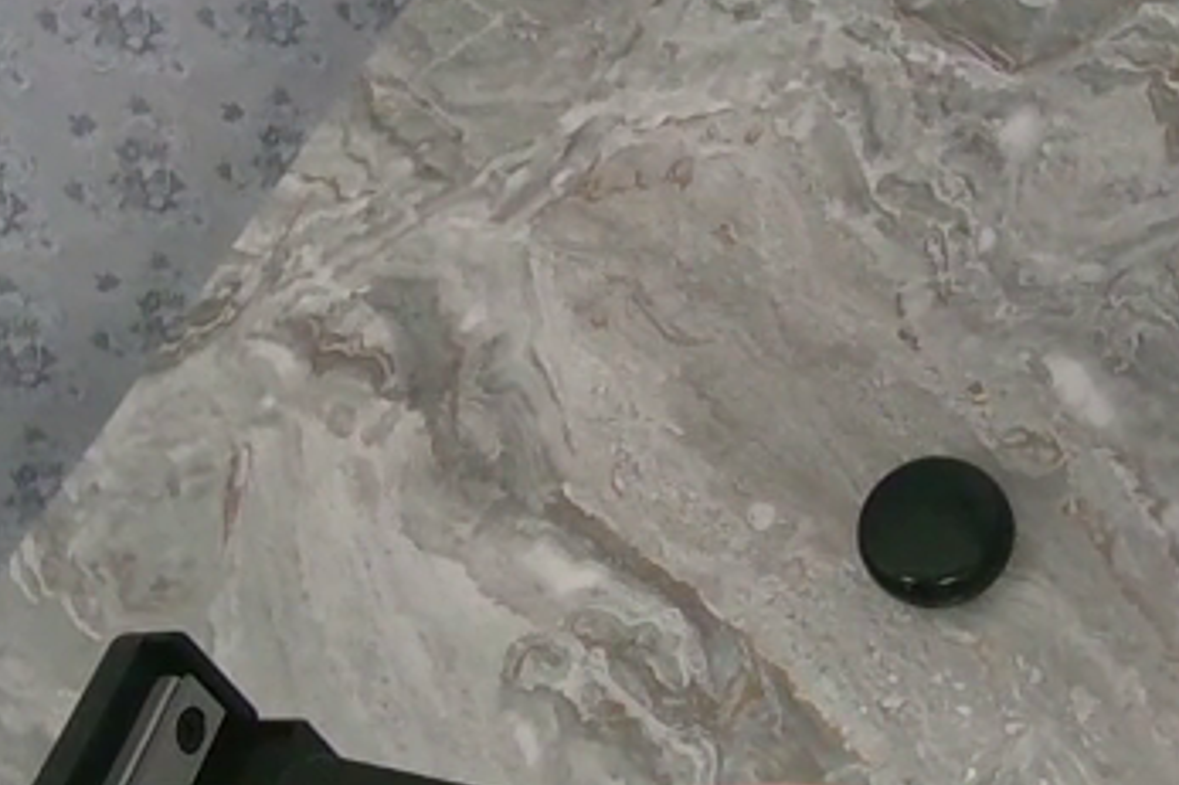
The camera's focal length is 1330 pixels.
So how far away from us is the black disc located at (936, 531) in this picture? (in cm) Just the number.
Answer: 41.2
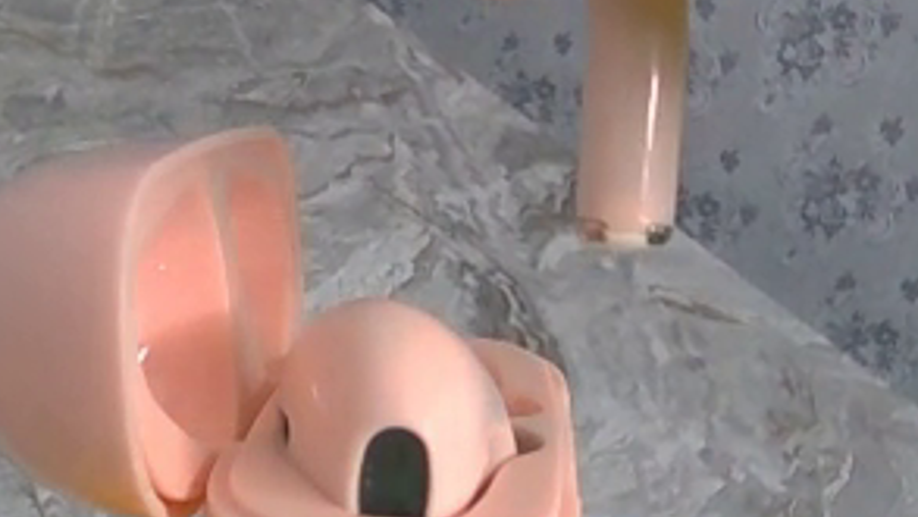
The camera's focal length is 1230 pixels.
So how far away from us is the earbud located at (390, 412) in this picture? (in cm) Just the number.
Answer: 6.1
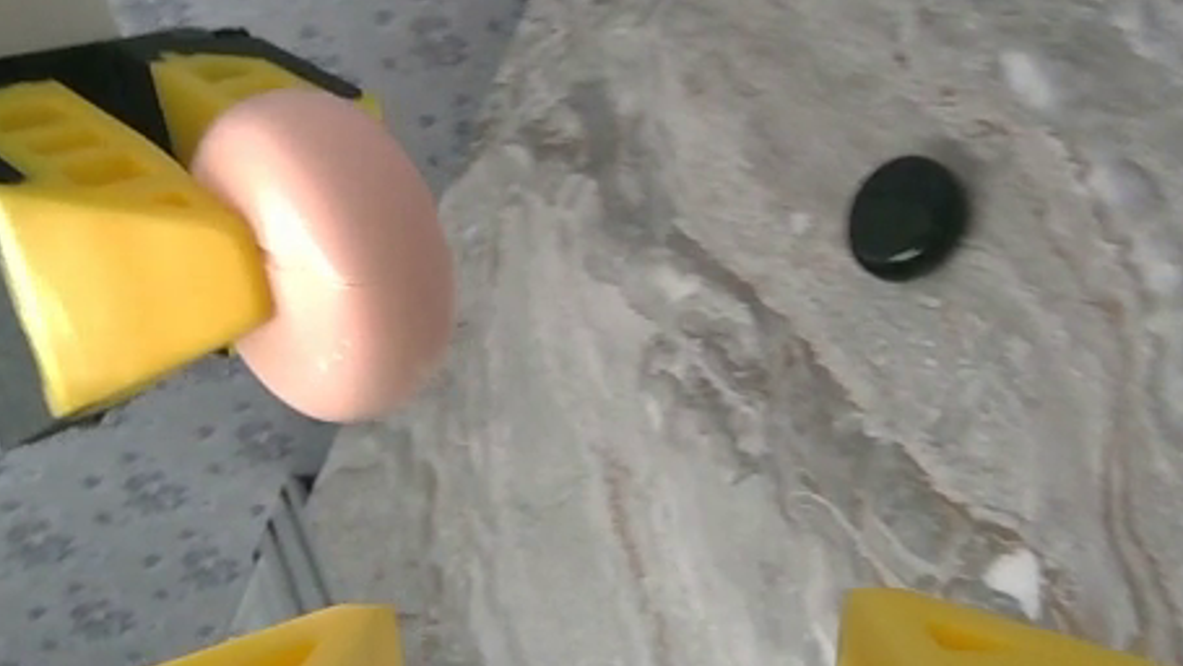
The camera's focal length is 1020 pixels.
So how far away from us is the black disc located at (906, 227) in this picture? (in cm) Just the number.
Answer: 37.5
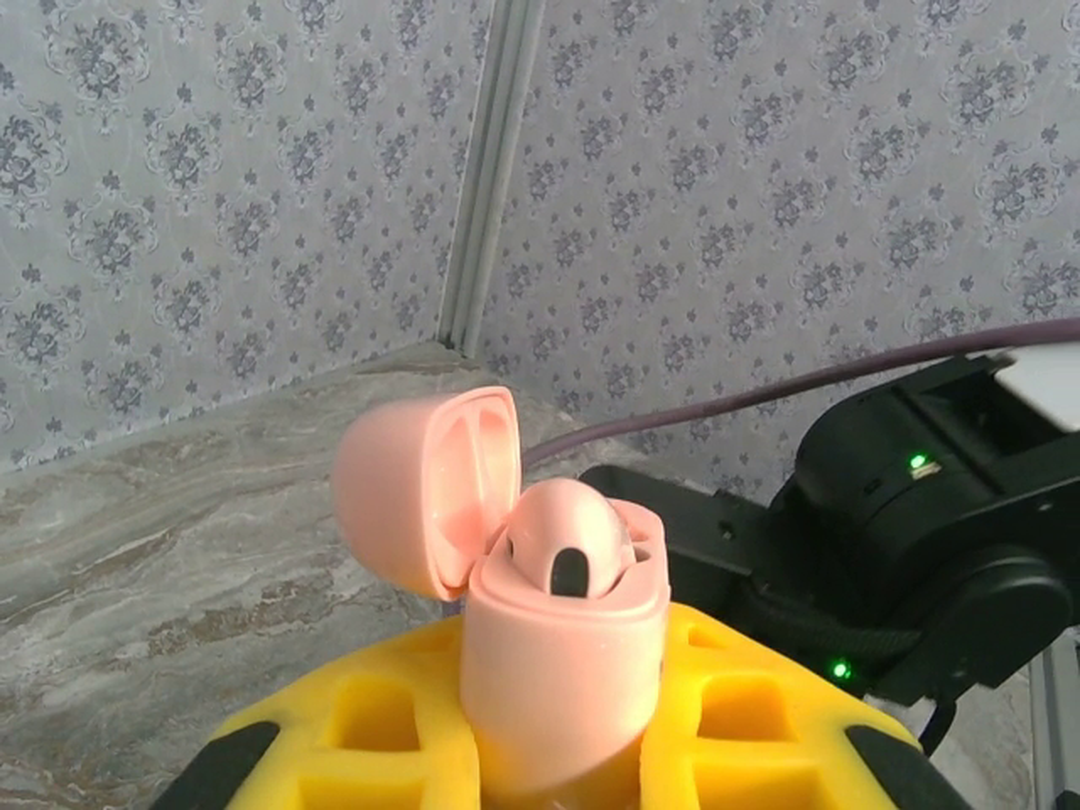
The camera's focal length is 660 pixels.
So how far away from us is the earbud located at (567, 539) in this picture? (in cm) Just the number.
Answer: 6.2
